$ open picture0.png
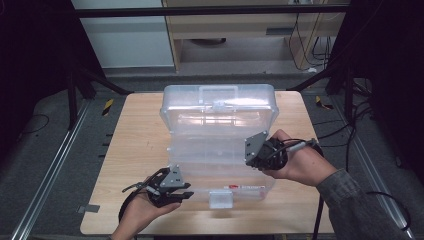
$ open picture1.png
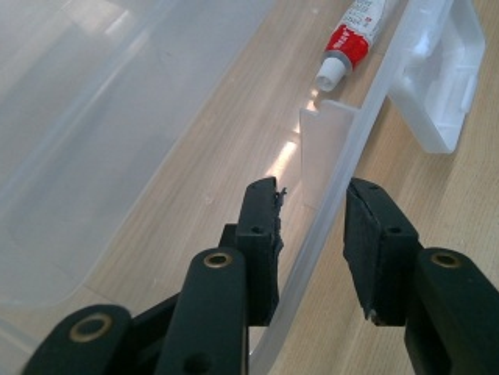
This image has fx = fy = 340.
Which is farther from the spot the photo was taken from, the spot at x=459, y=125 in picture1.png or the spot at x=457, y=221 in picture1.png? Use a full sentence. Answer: Looking at the spot at x=459, y=125 in picture1.png and the spot at x=457, y=221 in picture1.png, the one further back is the spot at x=457, y=221 in picture1.png.
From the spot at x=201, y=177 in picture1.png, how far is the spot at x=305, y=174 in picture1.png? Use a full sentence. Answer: distance from the spot at x=201, y=177 in picture1.png to the spot at x=305, y=174 in picture1.png is roughly 0.062 metres
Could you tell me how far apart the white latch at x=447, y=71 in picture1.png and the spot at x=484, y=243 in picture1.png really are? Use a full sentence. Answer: The distance of the white latch at x=447, y=71 in picture1.png from the spot at x=484, y=243 in picture1.png is about 0.092 metres.
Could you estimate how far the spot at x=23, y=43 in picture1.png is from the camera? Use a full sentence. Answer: Seen from the camera, the spot at x=23, y=43 in picture1.png lies at a depth of 0.276 metres.
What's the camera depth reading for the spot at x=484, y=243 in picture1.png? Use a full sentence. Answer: The spot at x=484, y=243 in picture1.png appears at a camera distance of 0.168 metres.
